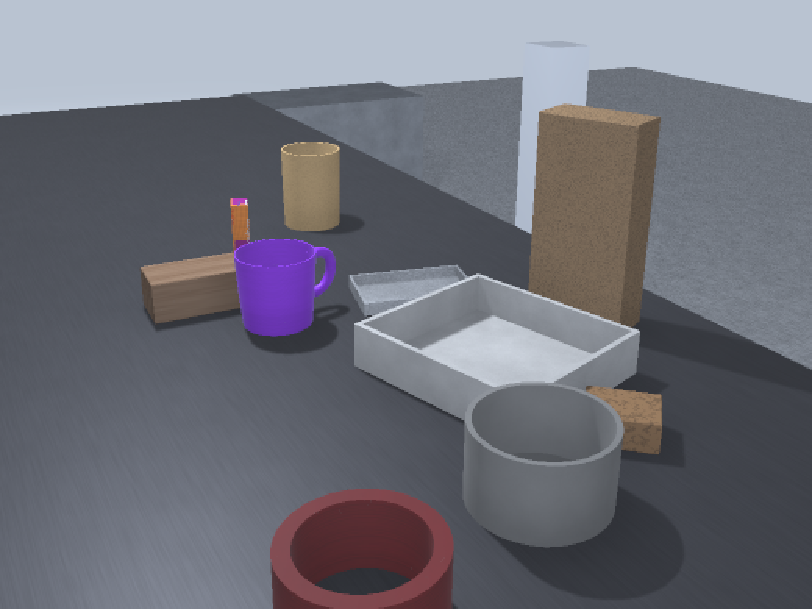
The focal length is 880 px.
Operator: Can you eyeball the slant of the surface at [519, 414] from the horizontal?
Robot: ~90°
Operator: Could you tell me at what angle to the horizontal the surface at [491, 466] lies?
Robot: ~90°
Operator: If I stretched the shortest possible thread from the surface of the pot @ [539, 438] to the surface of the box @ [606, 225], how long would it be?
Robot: ~8.1in
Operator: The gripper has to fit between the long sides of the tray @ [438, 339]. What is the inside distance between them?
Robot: ~5.9in
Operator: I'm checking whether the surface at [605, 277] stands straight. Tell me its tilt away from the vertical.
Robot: ~0°
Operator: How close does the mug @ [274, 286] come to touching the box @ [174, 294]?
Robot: ~0.4in
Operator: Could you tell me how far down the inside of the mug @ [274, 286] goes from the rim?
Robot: ~2.6in
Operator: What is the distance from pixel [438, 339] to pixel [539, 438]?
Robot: ~7.5in
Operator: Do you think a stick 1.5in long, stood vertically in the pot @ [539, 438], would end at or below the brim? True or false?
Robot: true
